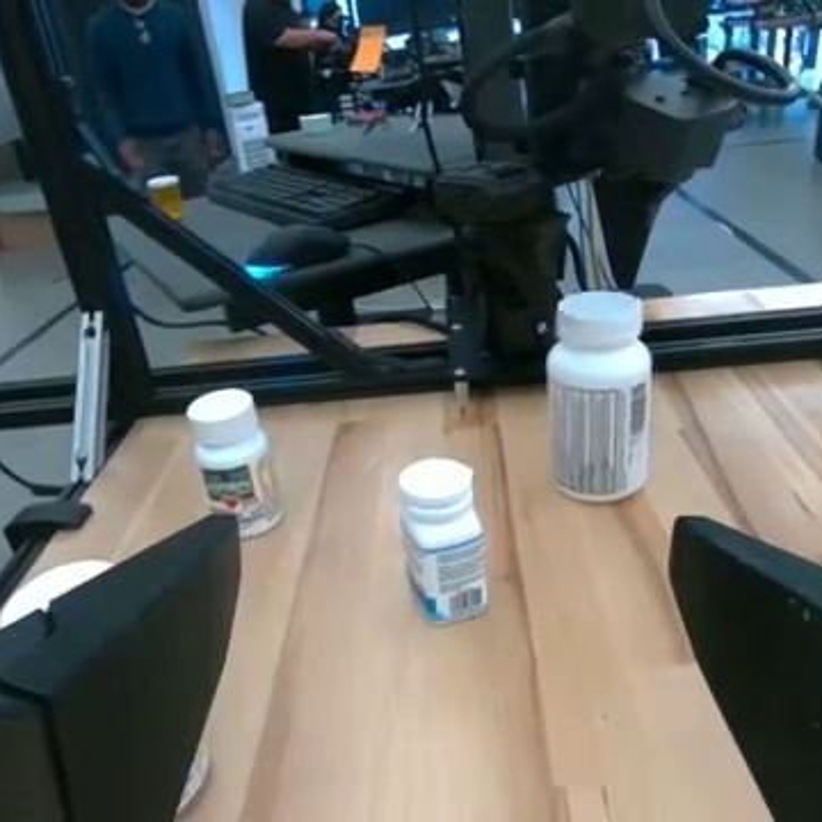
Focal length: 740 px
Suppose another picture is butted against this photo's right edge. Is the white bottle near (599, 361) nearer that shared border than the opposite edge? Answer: yes
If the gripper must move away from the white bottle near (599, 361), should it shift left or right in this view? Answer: left
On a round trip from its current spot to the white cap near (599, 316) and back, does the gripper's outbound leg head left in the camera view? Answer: no
